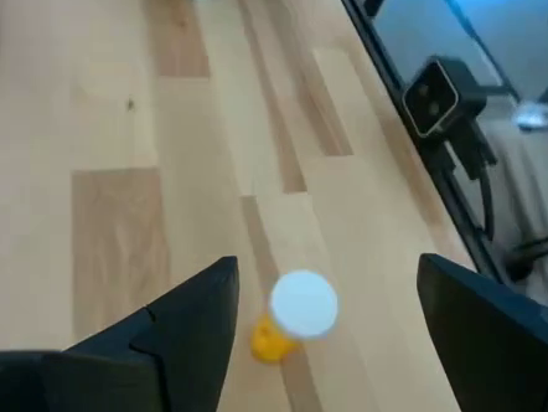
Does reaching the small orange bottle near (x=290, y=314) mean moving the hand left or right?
left

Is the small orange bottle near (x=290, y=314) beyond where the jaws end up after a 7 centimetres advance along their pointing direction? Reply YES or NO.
NO

